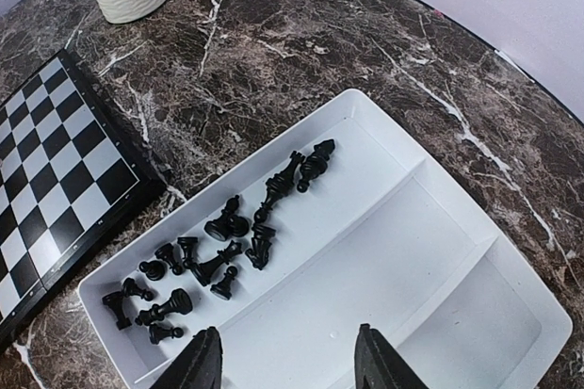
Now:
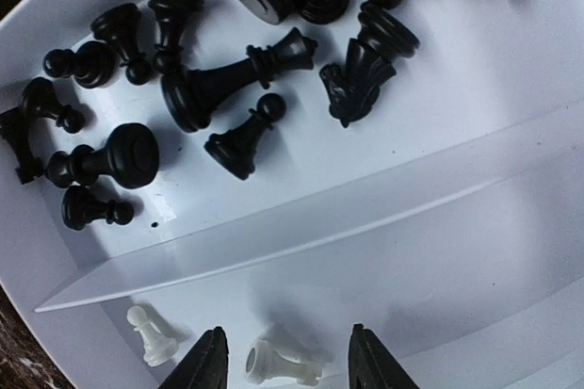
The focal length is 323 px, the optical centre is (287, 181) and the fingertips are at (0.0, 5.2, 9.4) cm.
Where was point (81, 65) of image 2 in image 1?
[153, 269]
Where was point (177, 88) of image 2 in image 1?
[196, 269]
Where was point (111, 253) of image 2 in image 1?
[171, 358]
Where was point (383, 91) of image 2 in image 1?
[271, 252]
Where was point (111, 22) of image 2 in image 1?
[163, 251]
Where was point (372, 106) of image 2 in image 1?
[268, 259]
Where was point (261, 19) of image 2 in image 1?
[219, 240]
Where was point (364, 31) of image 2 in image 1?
[255, 233]
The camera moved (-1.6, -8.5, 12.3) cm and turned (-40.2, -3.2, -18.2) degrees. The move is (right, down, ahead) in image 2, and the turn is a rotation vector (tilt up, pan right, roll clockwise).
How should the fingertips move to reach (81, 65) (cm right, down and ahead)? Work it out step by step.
Match in image 1: (153, 269)
Lens distortion: too large to triangulate
Depth ≈ 7.9 cm
Right of the camera ≈ -6.2 cm
Down from the camera ≈ -3.5 cm
From the fingertips = (right, down, depth) − fingertips = (-6.2, -3.5, 7.9) − (0.0, 5.2, 9.4) = (-6.2, -8.7, -1.5) cm
Is that point where the fingertips would close? no
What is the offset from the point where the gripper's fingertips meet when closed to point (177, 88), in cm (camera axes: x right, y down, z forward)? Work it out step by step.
Match in image 1: (196, 269)
Lens distortion: too large to triangulate
Depth ≈ 7.4 cm
Right of the camera ≈ -2.7 cm
Down from the camera ≈ -2.3 cm
From the fingertips = (right, down, depth) − fingertips = (-2.7, -2.3, 7.4) − (0.0, 5.2, 9.4) = (-2.7, -7.5, -2.0) cm
Is that point where the fingertips would close? no
